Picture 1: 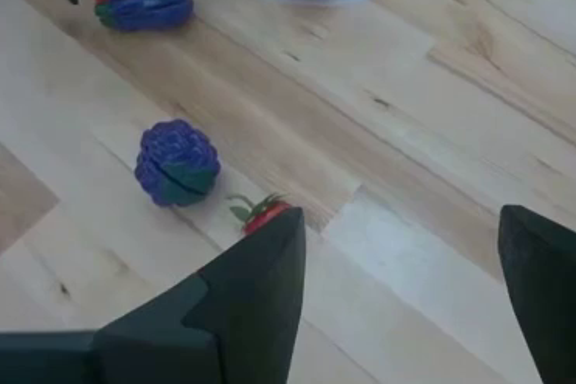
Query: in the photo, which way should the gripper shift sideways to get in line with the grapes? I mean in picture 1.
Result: Left
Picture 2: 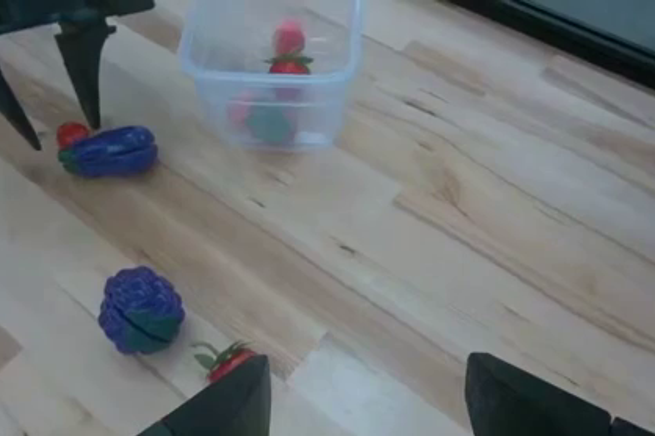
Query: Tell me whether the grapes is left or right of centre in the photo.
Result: Left
